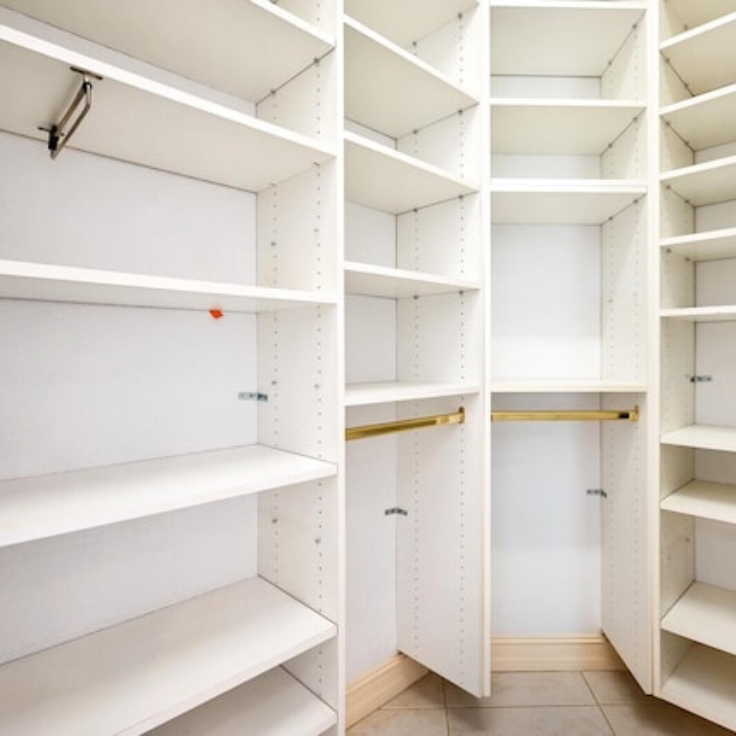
Query: What size is the wooden closet rod at pixel <567, 415> along its longest edge? Tell me briefly.
Result: Roughly 0.52m.
Query: Depth estimate for the metal hanging bracket at pixel <69, 114>, please. Tell me briefly.
Result: Estimated at 1.26m.
Query: Tell me the width of the metal hanging bracket at pixel <69, 114> in the real world. Tell me briefly.
Result: Around 0.05m, I'd say.
Query: Measure the empty shelf at pixel <562, 201> for me, longest side. Tell me briefly.
Result: Best guess, 0.56m.
Query: What's the span of the white shelf at pixel <560, 125> along its longest direction? Tell me briefly.
Result: Roughly 0.53m.
